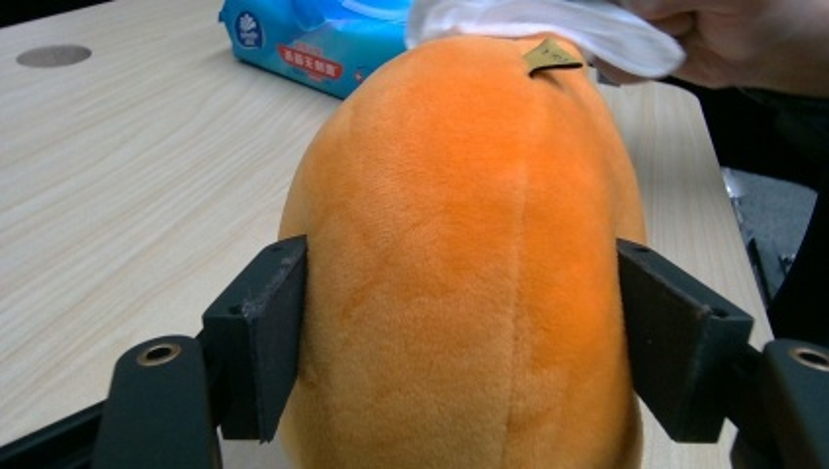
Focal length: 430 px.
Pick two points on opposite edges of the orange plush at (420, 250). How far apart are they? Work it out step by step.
True size ≈ 5.9 cm
Opposite edges: (307, 250), (614, 250)
Size in the image = 614 − 307 = 307 px
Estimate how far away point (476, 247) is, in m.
0.07
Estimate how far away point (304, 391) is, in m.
0.08
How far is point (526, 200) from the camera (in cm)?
7.0
